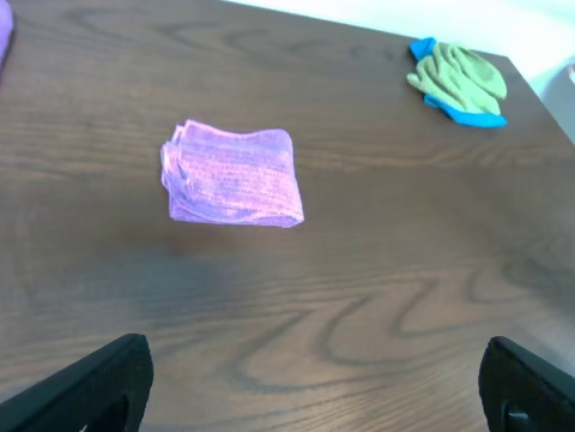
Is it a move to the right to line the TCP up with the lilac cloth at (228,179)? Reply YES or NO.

NO

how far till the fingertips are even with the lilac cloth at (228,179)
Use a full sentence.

The along-axis distance from the fingertips to the lilac cloth at (228,179) works out to 12 in.

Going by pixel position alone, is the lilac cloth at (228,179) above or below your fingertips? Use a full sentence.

The lilac cloth at (228,179) appears above the fingertips in the photo.

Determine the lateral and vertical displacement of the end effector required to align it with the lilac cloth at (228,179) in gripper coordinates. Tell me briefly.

Go 3 in to the left and 3 in down.

